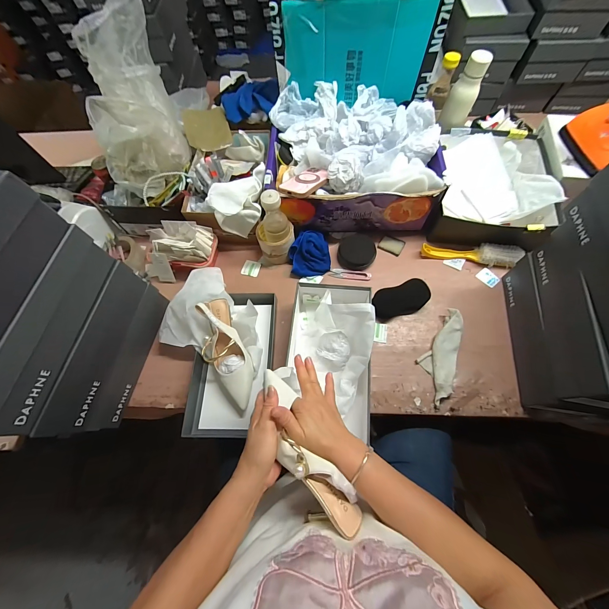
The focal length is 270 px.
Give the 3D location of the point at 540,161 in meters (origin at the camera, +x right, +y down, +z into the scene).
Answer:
(0.578, -0.351, 0.650)

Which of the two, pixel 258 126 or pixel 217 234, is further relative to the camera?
pixel 258 126

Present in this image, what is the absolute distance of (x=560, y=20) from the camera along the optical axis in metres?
0.64

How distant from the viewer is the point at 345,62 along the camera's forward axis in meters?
0.59

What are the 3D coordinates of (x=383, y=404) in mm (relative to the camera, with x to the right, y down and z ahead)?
(161, 203, 537)

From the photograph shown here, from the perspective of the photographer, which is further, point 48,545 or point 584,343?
point 48,545

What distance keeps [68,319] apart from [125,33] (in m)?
0.59

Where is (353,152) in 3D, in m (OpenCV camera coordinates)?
(0.111, -0.345, 0.603)

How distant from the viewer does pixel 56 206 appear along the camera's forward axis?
0.63m

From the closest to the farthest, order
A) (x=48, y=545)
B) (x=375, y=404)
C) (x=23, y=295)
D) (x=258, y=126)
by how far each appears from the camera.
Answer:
(x=23, y=295)
(x=375, y=404)
(x=258, y=126)
(x=48, y=545)

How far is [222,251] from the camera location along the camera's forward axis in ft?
2.35

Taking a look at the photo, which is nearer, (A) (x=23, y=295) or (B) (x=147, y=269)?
(A) (x=23, y=295)

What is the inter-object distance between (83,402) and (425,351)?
2.140 feet

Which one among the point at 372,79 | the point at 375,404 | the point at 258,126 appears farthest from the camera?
the point at 258,126

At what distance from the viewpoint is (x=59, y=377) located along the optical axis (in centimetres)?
40.8

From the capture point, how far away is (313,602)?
218mm

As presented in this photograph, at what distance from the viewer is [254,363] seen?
0.56m

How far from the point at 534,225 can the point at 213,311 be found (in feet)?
2.29

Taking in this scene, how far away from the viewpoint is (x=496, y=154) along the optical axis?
68.1 cm

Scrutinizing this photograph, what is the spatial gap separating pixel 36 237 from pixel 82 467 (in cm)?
113.9

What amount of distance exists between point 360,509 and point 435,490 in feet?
0.73

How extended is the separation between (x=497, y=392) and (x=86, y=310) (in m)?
0.77

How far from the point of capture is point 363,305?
0.48m
